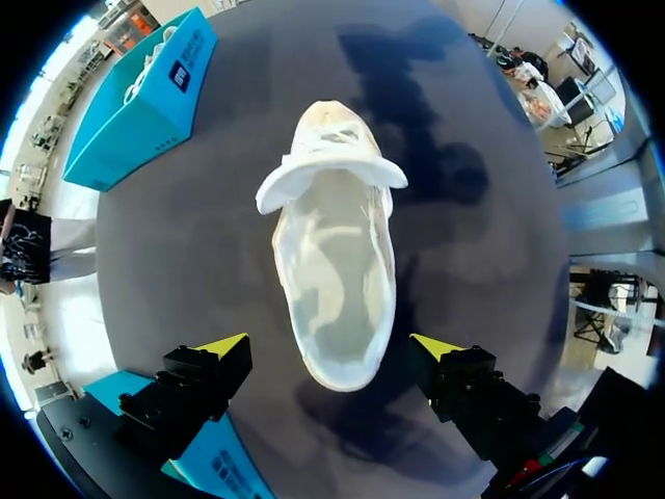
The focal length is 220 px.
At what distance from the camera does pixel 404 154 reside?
25.1cm

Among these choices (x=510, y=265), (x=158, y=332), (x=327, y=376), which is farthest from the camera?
(x=158, y=332)

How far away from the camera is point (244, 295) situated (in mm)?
255

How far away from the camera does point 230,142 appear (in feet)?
0.873

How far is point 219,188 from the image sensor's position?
0.264m

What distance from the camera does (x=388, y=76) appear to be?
257 mm

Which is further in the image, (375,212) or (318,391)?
(318,391)

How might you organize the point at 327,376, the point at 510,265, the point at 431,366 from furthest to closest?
the point at 510,265, the point at 327,376, the point at 431,366

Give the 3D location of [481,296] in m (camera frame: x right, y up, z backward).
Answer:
(0.200, -0.056, -0.237)

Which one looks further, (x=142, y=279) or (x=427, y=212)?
(x=142, y=279)

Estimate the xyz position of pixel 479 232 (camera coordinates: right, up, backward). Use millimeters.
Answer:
(196, 29, -241)

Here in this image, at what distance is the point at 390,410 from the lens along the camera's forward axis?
23.8 centimetres

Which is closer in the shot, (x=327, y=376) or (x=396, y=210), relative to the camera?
(x=327, y=376)

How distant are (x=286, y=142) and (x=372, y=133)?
0.375 ft

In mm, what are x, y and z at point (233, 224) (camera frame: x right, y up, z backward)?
(-124, 39, -260)

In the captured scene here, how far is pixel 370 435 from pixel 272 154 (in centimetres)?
41.7

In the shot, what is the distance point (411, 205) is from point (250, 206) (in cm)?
19.8

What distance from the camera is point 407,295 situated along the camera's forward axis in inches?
9.60

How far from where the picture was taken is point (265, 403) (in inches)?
9.75

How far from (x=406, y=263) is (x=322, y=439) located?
28.1cm

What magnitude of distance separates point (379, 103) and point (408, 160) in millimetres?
101

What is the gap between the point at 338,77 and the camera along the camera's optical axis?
0.858ft

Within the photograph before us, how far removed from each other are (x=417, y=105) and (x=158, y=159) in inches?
17.29
